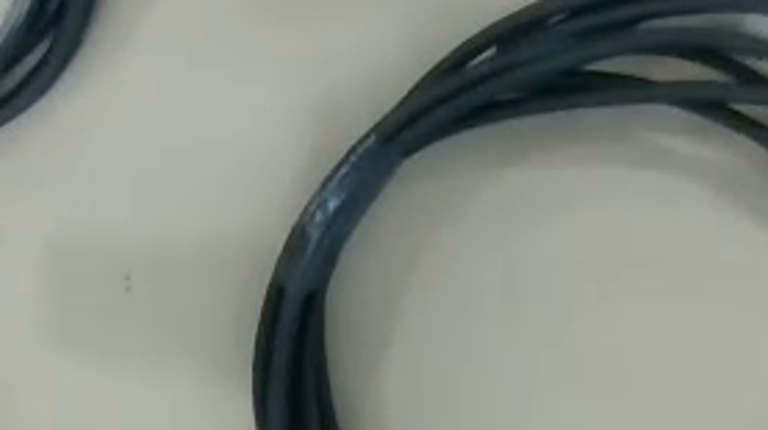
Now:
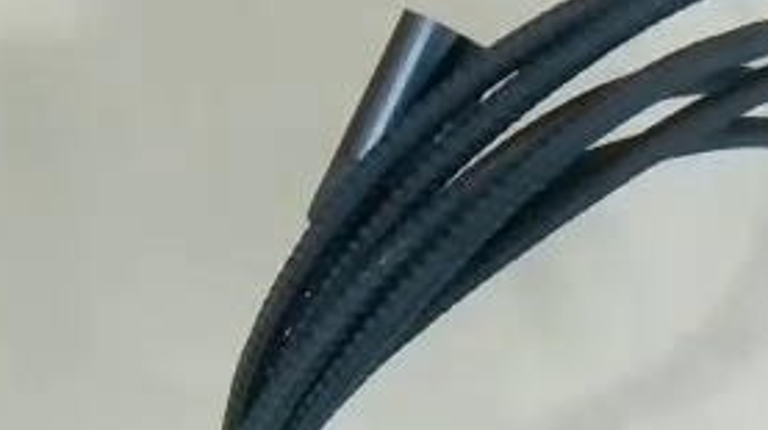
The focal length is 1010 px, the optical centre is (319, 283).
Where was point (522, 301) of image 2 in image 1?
out of view
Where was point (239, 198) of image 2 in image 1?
out of view
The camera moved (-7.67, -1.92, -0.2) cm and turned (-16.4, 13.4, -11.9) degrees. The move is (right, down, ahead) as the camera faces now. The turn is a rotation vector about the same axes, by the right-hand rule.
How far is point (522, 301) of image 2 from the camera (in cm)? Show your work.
Match in image 1: out of view, so can't triangulate
Depth by eye ~ 25.9 cm
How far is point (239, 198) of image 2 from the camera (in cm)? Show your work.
Match in image 1: out of view, so can't triangulate
Depth by eye ~ 24.5 cm
